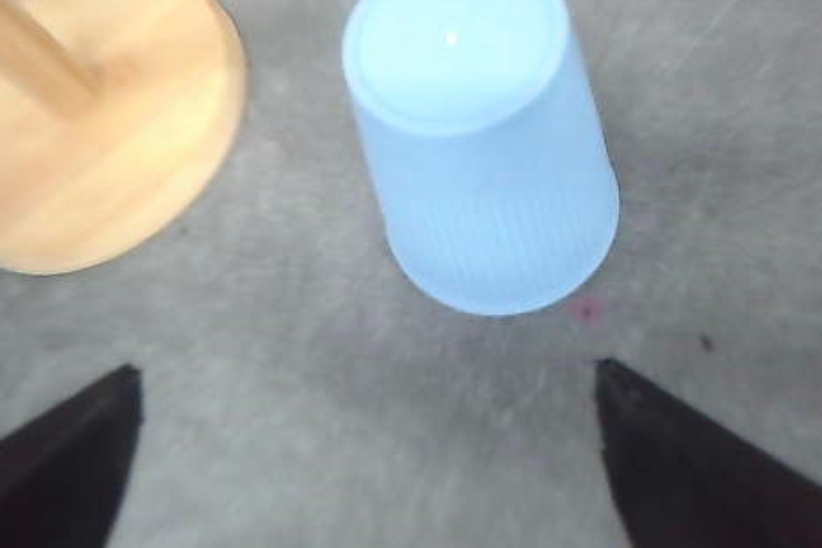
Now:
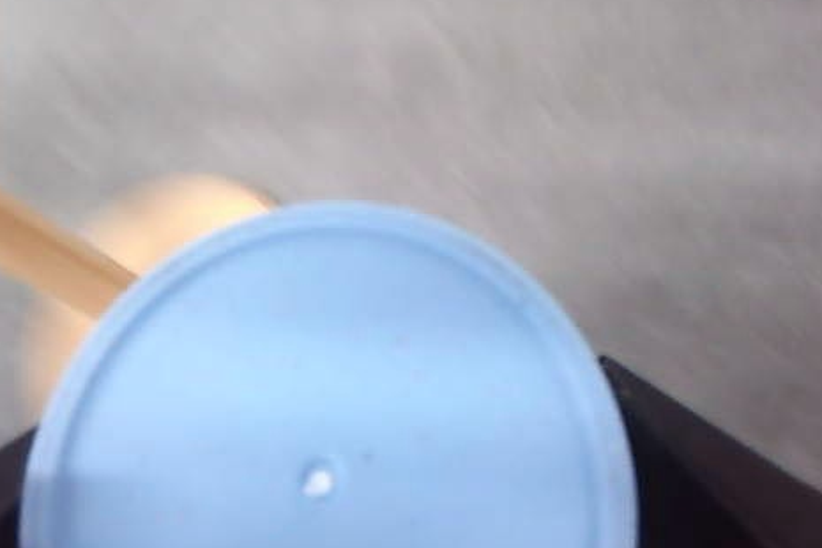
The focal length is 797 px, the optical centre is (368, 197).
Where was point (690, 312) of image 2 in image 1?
[616, 92]
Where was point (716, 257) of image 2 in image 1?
[644, 44]
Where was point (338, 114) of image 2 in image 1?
out of view
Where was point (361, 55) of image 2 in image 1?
out of view
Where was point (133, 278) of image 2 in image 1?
[65, 45]
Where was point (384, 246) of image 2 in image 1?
moved
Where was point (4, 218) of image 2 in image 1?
out of view
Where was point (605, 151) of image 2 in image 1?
out of view
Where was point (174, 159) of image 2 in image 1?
out of view
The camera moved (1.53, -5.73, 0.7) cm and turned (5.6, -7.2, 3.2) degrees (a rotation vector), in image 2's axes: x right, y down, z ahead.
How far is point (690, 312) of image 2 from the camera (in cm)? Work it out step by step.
Match in image 1: (616, 92)
Lens distortion: small
Corrected for the turn = (616, 92) rotated by (-5.6, 7.2, -3.2) degrees = (724, 150)
Parallax in y = 150 - 312 = -162 px
Pixels from centre = 150 - 197 = -47 px
Depth = (focal length * move down - pixels from centre * move ahead) / parallax = (797 * (-5.73) - (-47) * 0.7) / (-162) = (-4566.81 - (-32.9)) / (-162) = -4533.91 / (-162) = 28.0 cm
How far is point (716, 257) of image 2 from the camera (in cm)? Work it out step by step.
Match in image 1: (644, 44)
Lens distortion: small
Corrected for the turn = (644, 44) rotated by (-5.6, 7.2, -3.2) degrees = (749, 99)
Parallax in y = 99 - 257 = -158 px
Pixels from centre = 99 - 197 = -98 px
Depth = (focal length * move down - pixels from centre * move ahead) / parallax = (797 * (-5.73) - (-98) * 0.7) / (-158) = (-4566.81 - (-68.6)) / (-158) = -4498.21 / (-158) = 28.5 cm
